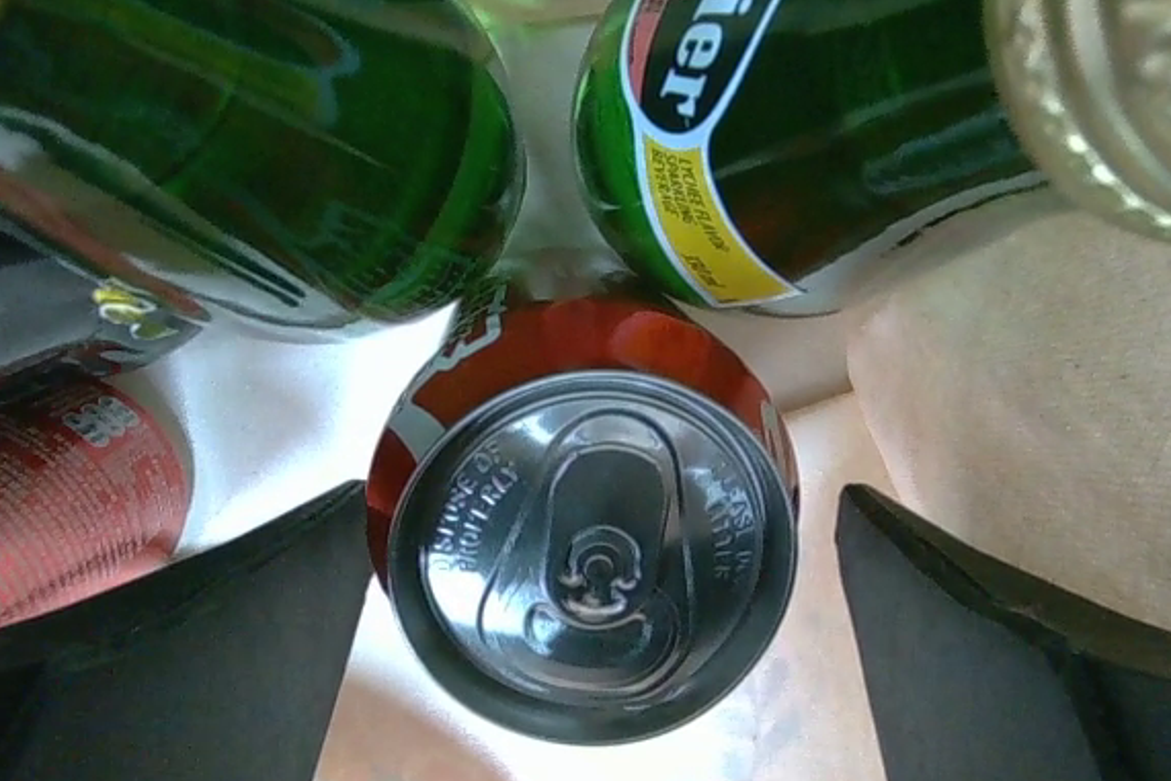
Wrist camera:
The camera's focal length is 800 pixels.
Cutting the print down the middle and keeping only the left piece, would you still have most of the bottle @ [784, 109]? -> no
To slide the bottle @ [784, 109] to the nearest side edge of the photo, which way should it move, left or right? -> right
